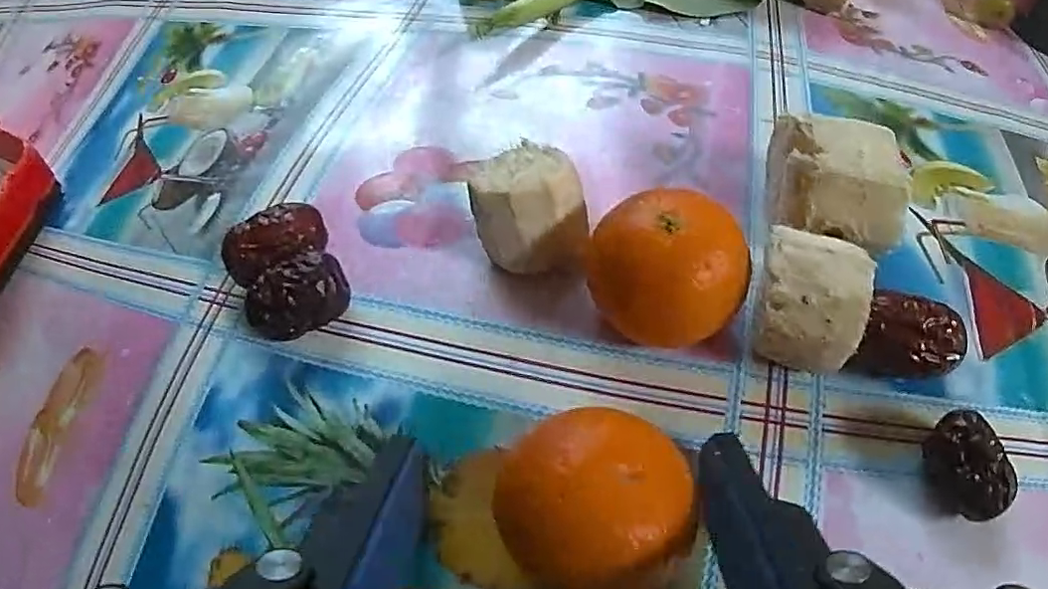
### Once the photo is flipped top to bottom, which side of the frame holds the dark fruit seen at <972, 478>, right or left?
right

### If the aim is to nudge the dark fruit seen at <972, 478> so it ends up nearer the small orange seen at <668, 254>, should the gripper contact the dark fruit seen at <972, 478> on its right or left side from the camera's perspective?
right

